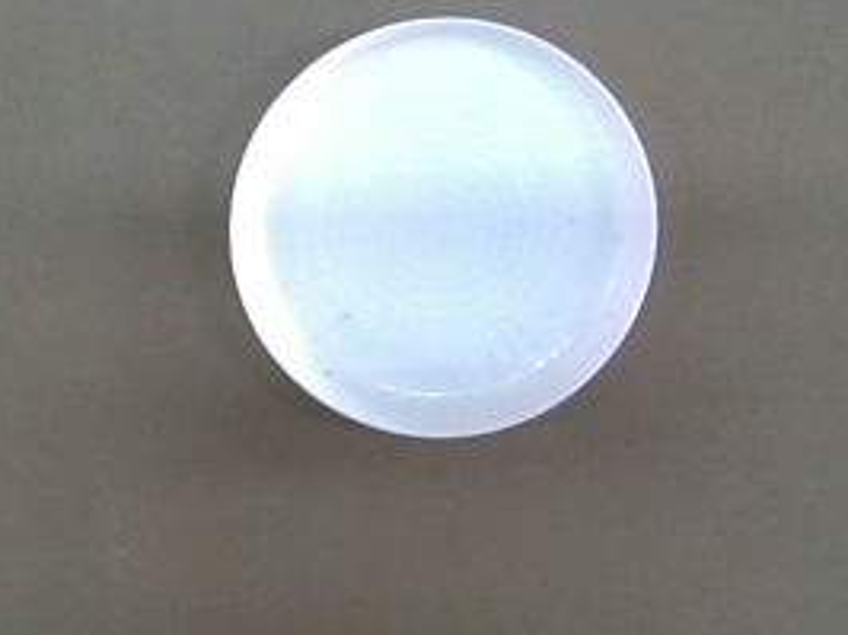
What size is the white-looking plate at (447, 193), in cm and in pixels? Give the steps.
True size ≈ 18.5 cm
Opposite edges: (231, 228), (655, 228)
Size in pixels = 655 - 231 = 424 px
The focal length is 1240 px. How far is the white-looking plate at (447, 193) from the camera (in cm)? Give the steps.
Distance = focal length × true size / size in pixels = 1240 × 18.5 / 424 = 54.1 cm
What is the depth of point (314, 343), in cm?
56.2
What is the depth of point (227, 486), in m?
0.581
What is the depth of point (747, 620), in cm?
59.2
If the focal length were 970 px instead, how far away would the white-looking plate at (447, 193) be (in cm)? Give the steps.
Distance = focal length × true size / size in pixels = 970 × 18.5 / 424 = 42.3 cm
